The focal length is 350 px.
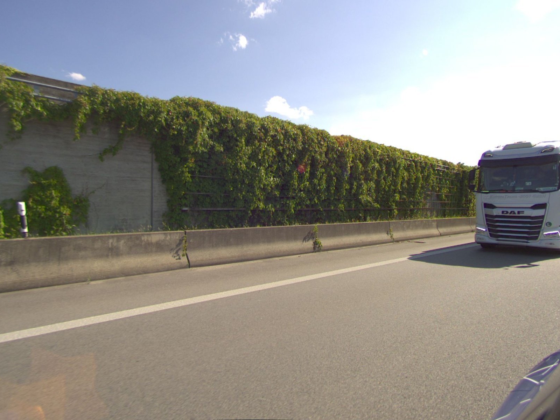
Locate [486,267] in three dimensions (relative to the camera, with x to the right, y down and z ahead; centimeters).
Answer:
(505, 135, 893)

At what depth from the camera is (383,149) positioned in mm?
18080

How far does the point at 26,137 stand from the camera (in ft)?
25.0

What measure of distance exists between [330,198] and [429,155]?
10.0 m

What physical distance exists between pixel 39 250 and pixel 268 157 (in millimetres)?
7626

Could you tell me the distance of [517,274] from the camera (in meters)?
8.18

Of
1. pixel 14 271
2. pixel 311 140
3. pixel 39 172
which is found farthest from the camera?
pixel 311 140

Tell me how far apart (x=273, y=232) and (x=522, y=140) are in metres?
9.12

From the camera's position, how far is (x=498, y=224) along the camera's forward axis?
12379 mm

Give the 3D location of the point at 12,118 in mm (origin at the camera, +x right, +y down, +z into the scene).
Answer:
(-6018, -1976, 7381)

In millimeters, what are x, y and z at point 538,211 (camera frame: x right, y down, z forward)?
(8129, 43, 11590)

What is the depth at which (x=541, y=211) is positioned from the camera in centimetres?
1154

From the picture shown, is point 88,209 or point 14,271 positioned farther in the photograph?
point 88,209

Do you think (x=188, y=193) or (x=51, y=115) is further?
(x=188, y=193)

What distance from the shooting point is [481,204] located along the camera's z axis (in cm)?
1281

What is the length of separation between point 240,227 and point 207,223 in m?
1.89

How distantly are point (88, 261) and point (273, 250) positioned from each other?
5099 millimetres

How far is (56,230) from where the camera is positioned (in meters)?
8.03

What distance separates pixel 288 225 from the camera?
13137mm

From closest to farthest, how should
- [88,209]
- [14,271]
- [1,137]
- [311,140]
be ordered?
1. [14,271]
2. [1,137]
3. [88,209]
4. [311,140]

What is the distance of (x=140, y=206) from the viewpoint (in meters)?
9.60

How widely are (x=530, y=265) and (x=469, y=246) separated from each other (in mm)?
4527
